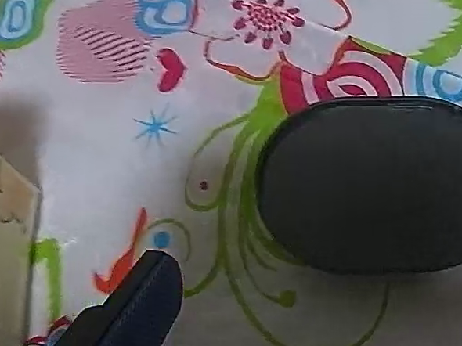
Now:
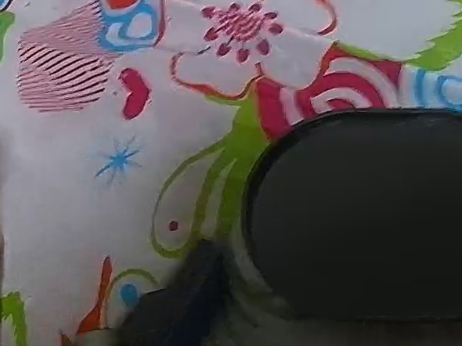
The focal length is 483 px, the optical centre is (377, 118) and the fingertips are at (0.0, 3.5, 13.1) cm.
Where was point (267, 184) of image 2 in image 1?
[277, 155]
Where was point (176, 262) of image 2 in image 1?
[205, 215]
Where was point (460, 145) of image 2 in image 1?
[446, 129]
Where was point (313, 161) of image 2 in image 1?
[320, 137]
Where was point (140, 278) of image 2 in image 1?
[173, 226]
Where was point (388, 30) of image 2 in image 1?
[395, 29]
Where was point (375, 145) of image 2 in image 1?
[373, 126]
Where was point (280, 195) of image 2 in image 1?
[288, 165]
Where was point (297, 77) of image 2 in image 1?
[316, 64]
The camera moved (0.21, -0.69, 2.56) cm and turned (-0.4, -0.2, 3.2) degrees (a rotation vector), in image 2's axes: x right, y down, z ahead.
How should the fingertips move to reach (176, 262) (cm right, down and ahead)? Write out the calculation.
Match in image 1: (205, 215)
Lens distortion: too large to triangulate
Depth ≈ 11.9 cm
Right of the camera ≈ -5.5 cm
Down from the camera ≈ 3.9 cm
From the fingertips = (right, down, depth) - fingertips = (-5.5, 3.9, 11.9) - (0.0, 3.5, 13.1) = (-5.5, 0.4, -1.2) cm
Would the fingertips close on that exact spot? no
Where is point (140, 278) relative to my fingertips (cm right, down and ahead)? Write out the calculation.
Match in image 1: (173, 226)
Lens distortion: too large to triangulate
Depth ≈ 11.6 cm
Right of the camera ≈ -6.5 cm
Down from the camera ≈ 4.4 cm
From the fingertips = (right, down, depth) - fingertips = (-6.5, 4.4, 11.6) - (0.0, 3.5, 13.1) = (-6.5, 0.9, -1.5) cm
Would the fingertips close on that exact spot? no
